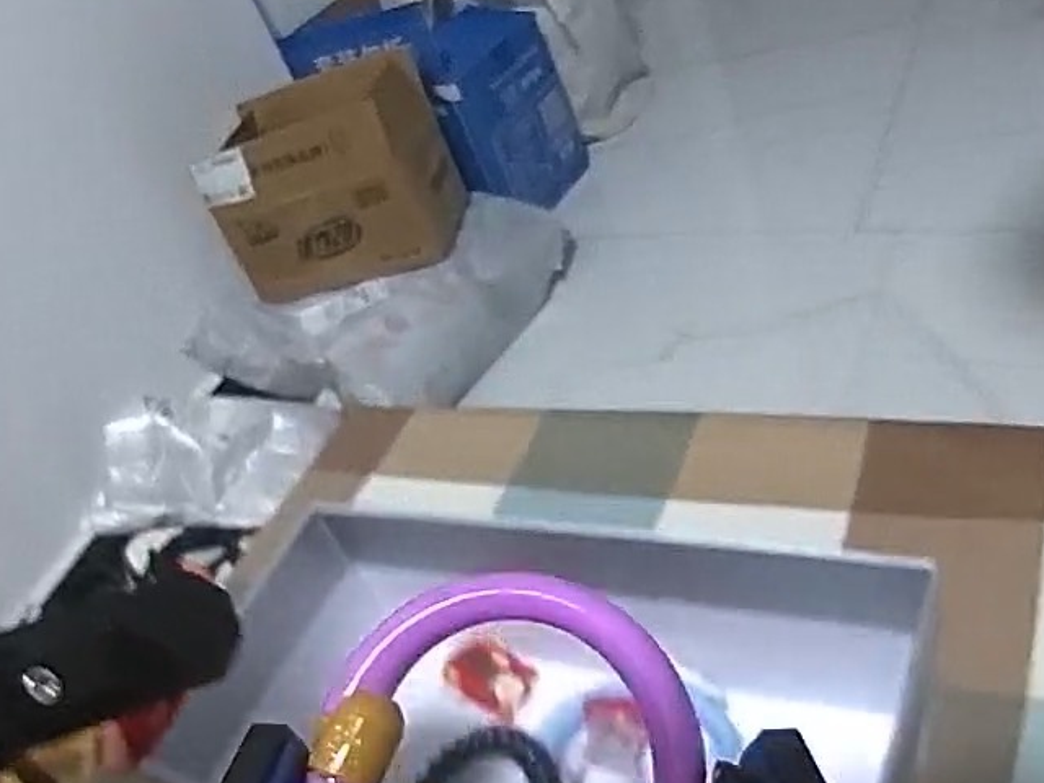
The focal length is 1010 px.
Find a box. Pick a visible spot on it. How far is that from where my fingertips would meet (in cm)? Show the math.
Where the fingertips would meet: pixel (538, 767), depth ≈ 12.9 cm
Box: pixel (335, 183), depth ≈ 111.0 cm
Ahead = object depth - fingertip depth = 111.0 - 12.9 = 98.1 cm
Right of the fingertips ≈ -22.5 cm
Down from the fingertips ≈ -38.9 cm
Total distance = √(ahead² + right² + down²) = √(98.1² + (-22.5)² + (-38.9)²) = 107.9 cm
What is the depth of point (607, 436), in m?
0.374
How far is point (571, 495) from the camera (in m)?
0.357
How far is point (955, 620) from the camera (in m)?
0.264
